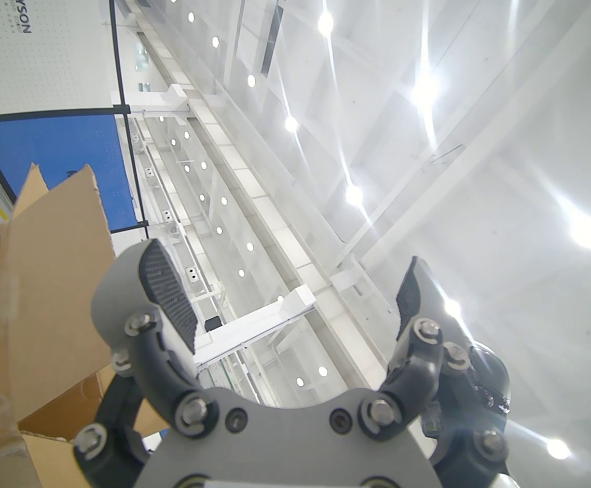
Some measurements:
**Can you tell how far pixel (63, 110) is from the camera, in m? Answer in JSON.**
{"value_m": 1.7}

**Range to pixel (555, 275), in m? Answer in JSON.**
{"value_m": 2.1}

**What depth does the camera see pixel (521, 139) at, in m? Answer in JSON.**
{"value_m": 2.0}

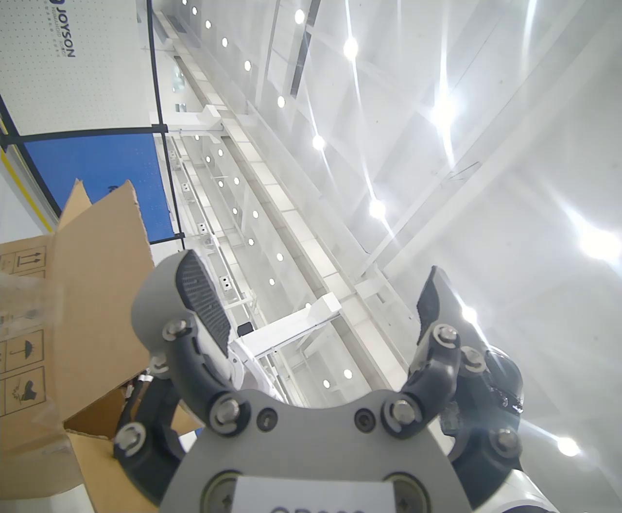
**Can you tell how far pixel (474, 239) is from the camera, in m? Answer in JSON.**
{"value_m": 2.5}

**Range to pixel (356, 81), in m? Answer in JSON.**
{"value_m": 3.0}

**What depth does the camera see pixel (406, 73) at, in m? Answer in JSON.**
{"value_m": 2.5}

